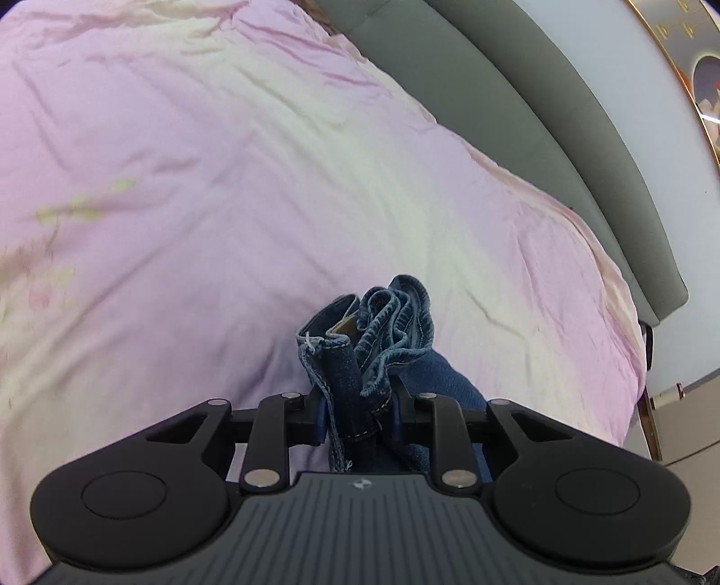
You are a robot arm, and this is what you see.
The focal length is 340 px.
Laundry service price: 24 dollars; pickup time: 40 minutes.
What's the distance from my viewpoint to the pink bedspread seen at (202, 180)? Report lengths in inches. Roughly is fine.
9
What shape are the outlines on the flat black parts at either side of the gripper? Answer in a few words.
Oval
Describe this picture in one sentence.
A black gripper holds a bunched-up piece of blue denim over a bed with a shiny pastel cover and a grey headboard.
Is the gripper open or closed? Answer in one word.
Closed
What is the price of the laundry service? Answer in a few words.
24 dollars
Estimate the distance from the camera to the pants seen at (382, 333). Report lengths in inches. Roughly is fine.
6
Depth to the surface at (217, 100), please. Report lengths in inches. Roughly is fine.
11
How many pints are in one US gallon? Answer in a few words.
8 pints
